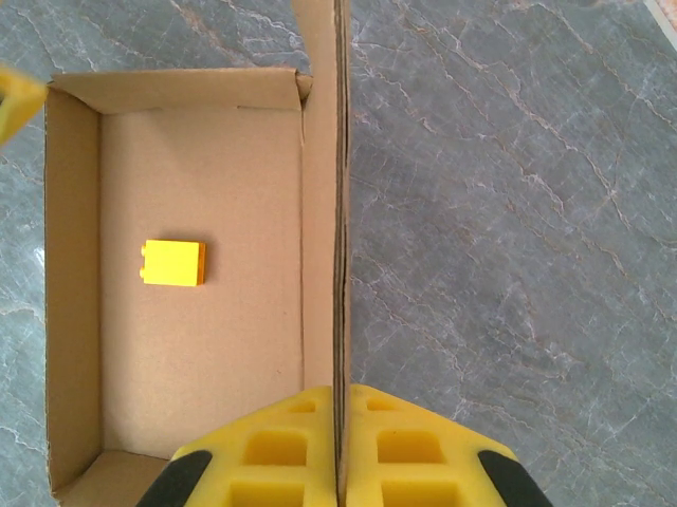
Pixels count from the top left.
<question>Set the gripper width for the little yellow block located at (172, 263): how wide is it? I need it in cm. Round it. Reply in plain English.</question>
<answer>About 4 cm, judging by the image.</answer>
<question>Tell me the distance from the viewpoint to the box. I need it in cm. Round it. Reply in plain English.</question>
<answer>Approximately 31 cm.</answer>
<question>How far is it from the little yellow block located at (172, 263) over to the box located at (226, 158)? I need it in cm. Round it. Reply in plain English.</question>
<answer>Somewhere around 9 cm.</answer>
